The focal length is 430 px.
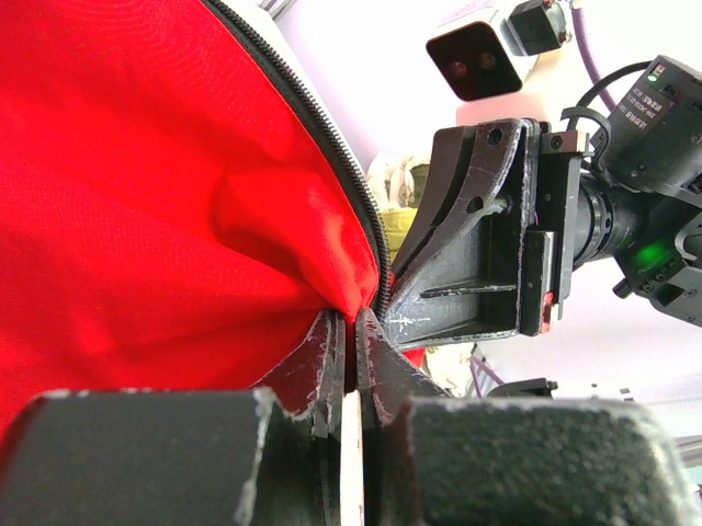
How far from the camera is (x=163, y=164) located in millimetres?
157

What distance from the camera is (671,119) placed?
211mm

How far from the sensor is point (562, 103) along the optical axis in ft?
0.67

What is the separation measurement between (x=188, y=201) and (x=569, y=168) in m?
0.16

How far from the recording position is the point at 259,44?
0.430 feet

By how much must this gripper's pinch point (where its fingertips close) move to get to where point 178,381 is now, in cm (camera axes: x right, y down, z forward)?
(-6.4, 2.4, 0.7)

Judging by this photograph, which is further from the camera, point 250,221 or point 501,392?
point 501,392

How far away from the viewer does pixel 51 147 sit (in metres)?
0.15

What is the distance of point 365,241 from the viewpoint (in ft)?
0.48

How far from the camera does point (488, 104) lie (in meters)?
0.22

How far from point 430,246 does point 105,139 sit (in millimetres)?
135

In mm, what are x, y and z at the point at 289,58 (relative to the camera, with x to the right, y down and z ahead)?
(-111, -372, 762)

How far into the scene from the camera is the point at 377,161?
0.71 metres

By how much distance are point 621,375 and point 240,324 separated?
2.342 ft

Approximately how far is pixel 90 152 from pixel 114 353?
0.07 meters

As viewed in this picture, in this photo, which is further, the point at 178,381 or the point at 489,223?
the point at 489,223

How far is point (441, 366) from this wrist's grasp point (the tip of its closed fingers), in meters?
0.45

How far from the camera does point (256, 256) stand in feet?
0.50

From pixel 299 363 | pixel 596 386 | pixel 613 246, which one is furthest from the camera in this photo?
pixel 596 386

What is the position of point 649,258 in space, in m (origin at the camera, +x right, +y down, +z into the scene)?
(0.184, -0.006, 0.263)

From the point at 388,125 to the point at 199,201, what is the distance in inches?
25.85

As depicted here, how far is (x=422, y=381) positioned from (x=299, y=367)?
0.03 m

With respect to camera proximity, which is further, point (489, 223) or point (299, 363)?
point (489, 223)

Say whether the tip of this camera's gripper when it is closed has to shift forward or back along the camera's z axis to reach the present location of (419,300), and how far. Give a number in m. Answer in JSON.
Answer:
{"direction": "forward", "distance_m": 0.039}

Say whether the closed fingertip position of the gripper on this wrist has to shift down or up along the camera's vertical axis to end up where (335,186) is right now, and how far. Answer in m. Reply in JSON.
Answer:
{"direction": "up", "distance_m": 0.045}

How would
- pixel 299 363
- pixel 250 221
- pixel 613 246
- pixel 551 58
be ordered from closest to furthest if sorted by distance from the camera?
pixel 299 363 < pixel 250 221 < pixel 551 58 < pixel 613 246

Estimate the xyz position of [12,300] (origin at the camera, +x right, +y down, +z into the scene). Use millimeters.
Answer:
(-121, 12, 151)
